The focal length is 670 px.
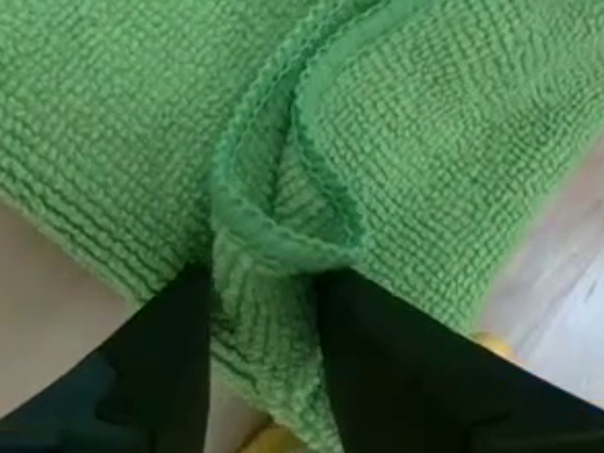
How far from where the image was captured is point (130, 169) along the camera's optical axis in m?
0.103

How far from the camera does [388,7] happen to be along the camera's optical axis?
12.0 centimetres

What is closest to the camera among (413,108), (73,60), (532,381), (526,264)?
(532,381)

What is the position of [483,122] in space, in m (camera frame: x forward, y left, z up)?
(0.131, -0.033, 0.020)

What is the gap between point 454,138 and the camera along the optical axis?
0.128 metres

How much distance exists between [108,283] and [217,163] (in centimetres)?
2.6

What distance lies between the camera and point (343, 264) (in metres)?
0.107

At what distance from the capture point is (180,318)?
8.3 centimetres

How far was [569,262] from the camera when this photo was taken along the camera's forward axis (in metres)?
0.171

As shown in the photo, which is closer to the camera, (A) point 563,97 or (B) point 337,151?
(B) point 337,151

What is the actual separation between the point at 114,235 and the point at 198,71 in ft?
0.099

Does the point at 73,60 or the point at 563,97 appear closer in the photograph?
the point at 73,60

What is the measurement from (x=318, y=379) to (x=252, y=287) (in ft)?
0.068

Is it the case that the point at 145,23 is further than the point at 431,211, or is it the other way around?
the point at 431,211

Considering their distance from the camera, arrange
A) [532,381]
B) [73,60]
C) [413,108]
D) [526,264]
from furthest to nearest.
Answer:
[526,264]
[413,108]
[73,60]
[532,381]

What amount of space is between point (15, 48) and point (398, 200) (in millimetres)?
70

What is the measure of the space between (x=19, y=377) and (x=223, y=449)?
0.040 m

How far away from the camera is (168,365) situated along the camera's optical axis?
0.070m

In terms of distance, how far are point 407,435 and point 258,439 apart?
5.9cm

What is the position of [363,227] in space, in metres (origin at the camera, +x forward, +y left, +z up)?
(0.115, -0.010, 0.000)

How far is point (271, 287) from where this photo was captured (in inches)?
4.22

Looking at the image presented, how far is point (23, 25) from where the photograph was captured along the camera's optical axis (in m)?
0.093

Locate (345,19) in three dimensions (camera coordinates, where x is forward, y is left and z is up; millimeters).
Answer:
(119, -7, 37)
